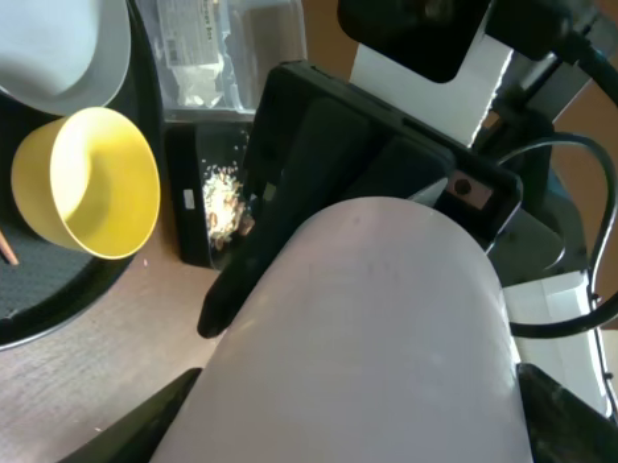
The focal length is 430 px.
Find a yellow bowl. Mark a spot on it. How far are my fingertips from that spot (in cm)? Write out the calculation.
Where the fingertips would meet: pixel (358, 390), depth ≈ 9.5 cm
Yellow bowl: pixel (85, 164), depth ≈ 36.9 cm
Forward = object depth - fingertip depth = 36.9 - 9.5 = 27.4 cm
Right of the fingertips ≈ -24.0 cm
Down from the fingertips ≈ -9.8 cm
Distance = sqrt(forward^2 + right^2 + down^2) = sqrt(27.4^2 + (-24.0)^2 + (-9.8)^2) = 37.7 cm
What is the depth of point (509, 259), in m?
0.230
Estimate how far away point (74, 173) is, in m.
0.358
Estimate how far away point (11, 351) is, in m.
0.308
